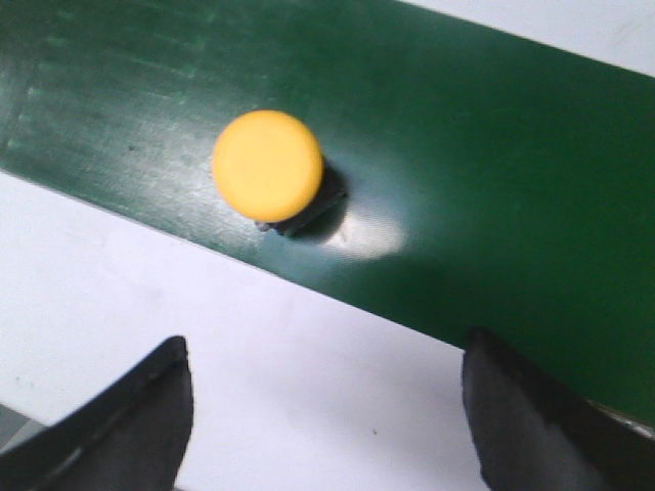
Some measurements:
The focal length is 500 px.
Give the depth of pixel x=312, y=175 relative to the camera. I need it in m. About 0.175 m.
What's the distance to pixel x=598, y=403 from the camera position, in m? About 0.226 m.
What's the depth to pixel x=610, y=384, in m? About 0.226 m.
Ranking pixel x=218, y=261 and pixel x=629, y=195 by distance from the camera, which comes out farther? Pixel x=218, y=261.
Is pixel x=600, y=187 less than 0.1 m away from where the picture was taken? Nope.
